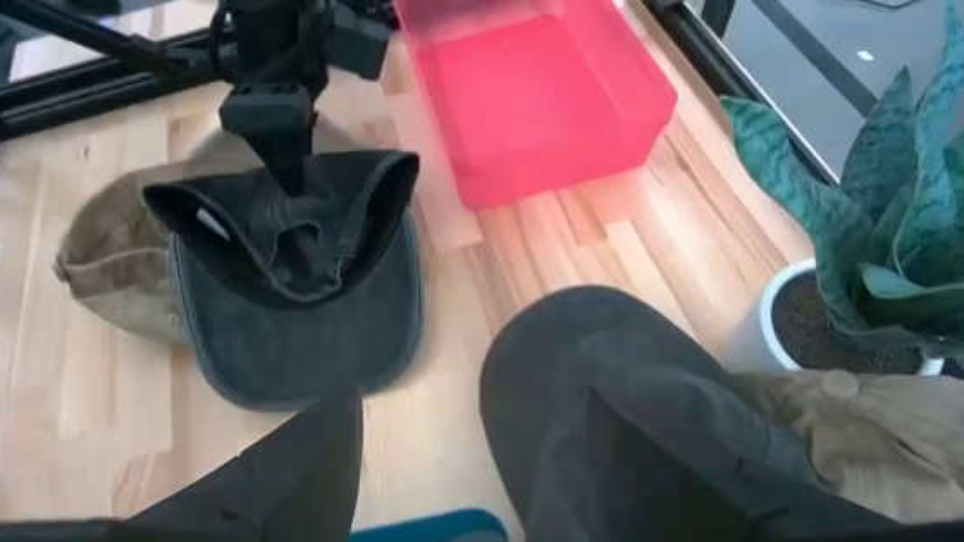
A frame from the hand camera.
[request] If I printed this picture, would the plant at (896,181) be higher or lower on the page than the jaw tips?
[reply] Higher.
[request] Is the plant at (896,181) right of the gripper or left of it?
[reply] Right.
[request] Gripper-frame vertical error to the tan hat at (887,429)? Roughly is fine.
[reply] Down 10 centimetres.
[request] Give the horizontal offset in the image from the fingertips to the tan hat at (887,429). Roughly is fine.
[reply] Right 22 centimetres.
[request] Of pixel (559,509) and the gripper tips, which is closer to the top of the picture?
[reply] The gripper tips.
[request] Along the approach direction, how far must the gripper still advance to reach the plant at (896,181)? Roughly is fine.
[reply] ~18 centimetres.
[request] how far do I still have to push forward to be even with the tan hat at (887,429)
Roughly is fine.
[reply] ~15 centimetres.
